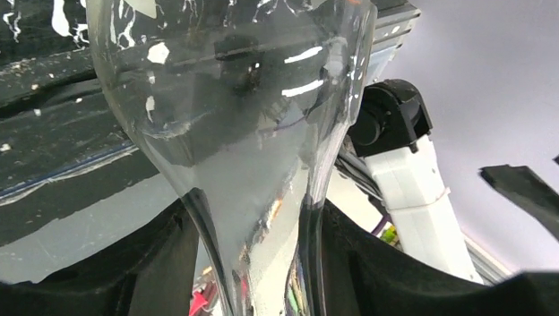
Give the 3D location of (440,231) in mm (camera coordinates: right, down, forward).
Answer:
(163, 75, 401)

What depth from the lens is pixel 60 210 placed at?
30.5 centimetres

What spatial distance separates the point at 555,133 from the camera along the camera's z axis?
578 mm

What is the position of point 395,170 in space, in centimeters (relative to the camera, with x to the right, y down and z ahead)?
(11.7, 1.3, 39.9)

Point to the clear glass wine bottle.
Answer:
(237,71)

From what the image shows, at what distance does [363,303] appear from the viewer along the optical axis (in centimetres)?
6.9

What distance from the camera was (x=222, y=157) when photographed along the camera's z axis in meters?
0.099

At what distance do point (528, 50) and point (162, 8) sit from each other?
0.609 meters

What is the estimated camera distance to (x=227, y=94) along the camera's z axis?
95 mm

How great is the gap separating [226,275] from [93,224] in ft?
0.964

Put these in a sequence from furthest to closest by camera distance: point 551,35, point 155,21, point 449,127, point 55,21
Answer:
point 449,127, point 551,35, point 55,21, point 155,21

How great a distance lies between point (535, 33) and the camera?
54.3cm

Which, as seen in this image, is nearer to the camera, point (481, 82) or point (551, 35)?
point (551, 35)

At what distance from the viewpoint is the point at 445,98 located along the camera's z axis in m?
0.661

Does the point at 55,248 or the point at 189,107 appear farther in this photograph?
the point at 55,248

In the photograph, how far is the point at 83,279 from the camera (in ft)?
0.215

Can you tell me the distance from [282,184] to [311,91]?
0.026 meters
